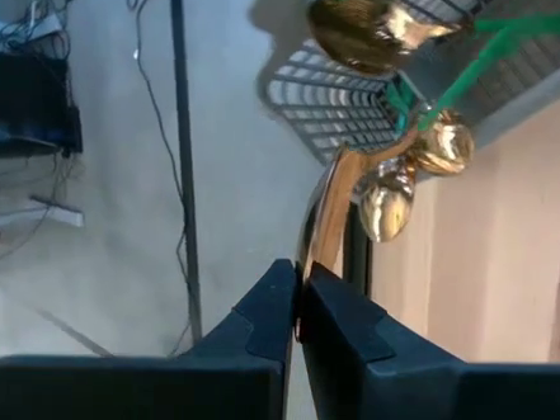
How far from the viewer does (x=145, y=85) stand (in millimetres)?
1659

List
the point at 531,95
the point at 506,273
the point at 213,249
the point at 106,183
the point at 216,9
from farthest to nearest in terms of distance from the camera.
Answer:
the point at 106,183, the point at 213,249, the point at 216,9, the point at 506,273, the point at 531,95

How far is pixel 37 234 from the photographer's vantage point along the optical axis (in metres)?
2.551

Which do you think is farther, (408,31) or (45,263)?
(45,263)

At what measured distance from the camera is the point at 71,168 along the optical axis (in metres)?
2.137

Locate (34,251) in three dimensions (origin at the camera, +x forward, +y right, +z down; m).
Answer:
(2.614, -1.618, 0.277)

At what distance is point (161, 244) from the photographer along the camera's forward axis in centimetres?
175.8

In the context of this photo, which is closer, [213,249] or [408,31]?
[408,31]

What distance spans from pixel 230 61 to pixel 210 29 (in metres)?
0.146

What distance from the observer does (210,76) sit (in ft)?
4.724

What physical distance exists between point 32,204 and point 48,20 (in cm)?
110.2

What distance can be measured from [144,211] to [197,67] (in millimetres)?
688

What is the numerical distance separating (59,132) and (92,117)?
0.718 feet

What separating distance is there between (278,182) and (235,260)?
14.20 inches

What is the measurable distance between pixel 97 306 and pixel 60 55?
134.9 cm

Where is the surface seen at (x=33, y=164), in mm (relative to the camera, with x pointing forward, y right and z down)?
(2333, -1451, -269)

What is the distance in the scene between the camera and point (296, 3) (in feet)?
0.561

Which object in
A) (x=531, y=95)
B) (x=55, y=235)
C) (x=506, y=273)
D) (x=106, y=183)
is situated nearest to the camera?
(x=531, y=95)

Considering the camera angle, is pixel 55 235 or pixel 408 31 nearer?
pixel 408 31

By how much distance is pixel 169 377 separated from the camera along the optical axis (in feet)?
0.111

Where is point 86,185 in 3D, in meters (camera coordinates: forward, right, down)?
(2.067, -0.997, -0.124)

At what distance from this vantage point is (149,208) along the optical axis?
1776mm

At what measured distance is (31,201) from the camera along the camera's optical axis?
8.133 feet
